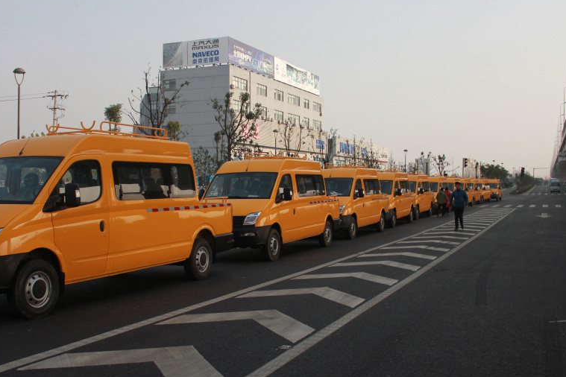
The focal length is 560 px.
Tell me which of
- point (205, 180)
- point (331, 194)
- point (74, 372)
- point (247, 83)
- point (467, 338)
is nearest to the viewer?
point (74, 372)

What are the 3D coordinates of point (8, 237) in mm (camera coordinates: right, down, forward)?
(-3212, 569, 6328)

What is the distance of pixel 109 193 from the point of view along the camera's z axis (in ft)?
25.8

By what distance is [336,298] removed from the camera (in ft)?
26.4

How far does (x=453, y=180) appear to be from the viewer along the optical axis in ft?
120

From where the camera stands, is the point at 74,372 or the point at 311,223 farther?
the point at 311,223

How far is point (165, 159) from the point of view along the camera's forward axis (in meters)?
9.26

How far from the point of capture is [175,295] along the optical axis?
839 centimetres

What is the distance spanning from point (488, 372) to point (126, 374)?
315cm

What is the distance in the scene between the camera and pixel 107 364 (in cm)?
496

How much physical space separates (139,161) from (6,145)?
6.29 feet

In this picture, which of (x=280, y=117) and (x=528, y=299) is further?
(x=280, y=117)

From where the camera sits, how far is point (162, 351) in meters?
5.37

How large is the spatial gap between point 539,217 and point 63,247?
25.2m

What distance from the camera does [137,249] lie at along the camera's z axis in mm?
8252

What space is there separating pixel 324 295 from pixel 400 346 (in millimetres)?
2700

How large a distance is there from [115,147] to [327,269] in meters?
4.89

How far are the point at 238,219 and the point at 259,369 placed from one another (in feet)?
24.3

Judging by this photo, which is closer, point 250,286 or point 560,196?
point 250,286

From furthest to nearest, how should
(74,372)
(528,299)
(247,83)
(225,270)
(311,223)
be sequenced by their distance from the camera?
1. (247,83)
2. (311,223)
3. (225,270)
4. (528,299)
5. (74,372)

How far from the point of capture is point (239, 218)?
12.2 metres

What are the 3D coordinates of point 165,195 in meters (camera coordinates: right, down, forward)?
(-1.93, 0.12, 9.06)

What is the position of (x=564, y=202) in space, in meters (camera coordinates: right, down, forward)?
(23.77, 1.20, 48.36)
